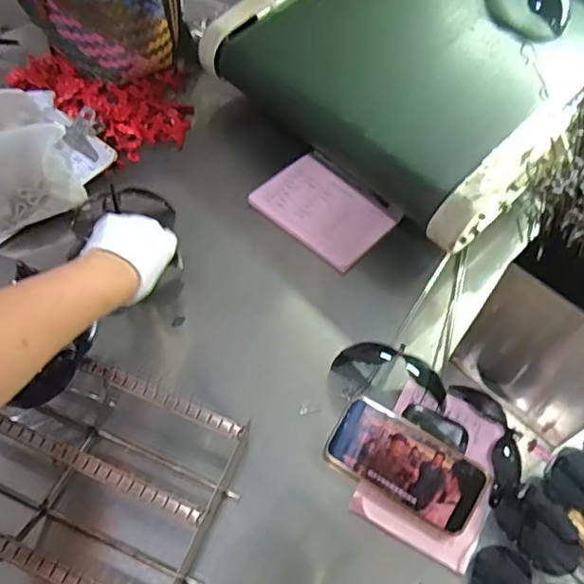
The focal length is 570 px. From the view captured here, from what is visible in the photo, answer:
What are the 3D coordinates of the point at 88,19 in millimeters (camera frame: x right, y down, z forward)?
(-293, -393, 815)

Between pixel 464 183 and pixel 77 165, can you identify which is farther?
pixel 77 165

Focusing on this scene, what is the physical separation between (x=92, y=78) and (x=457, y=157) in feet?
1.900

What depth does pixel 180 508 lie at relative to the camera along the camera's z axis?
0.508m

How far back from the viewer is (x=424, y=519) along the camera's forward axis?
1.870 ft

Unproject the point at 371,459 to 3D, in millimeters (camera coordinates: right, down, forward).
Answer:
(83, 175, 591)

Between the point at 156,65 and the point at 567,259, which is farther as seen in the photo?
the point at 156,65

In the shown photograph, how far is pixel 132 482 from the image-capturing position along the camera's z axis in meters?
0.518

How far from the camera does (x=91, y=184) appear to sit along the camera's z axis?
2.584ft

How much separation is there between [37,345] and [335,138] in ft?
1.584

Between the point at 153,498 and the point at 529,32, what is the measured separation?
76.9cm

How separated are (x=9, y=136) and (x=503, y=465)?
2.298 feet

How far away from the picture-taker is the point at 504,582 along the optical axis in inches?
24.34

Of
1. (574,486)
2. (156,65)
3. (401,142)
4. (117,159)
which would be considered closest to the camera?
(574,486)

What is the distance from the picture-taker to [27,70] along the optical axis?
908mm

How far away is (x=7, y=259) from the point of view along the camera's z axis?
73.8 centimetres

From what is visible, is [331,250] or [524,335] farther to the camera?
[331,250]

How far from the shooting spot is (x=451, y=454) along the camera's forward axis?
0.581 m

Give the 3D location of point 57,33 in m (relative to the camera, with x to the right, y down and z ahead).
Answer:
(-0.352, -0.388, 0.849)

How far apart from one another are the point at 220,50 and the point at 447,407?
0.591 metres

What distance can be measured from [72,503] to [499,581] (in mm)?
476

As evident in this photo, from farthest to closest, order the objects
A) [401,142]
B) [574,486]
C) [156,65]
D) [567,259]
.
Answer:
1. [156,65]
2. [401,142]
3. [574,486]
4. [567,259]

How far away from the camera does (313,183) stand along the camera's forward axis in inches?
32.93
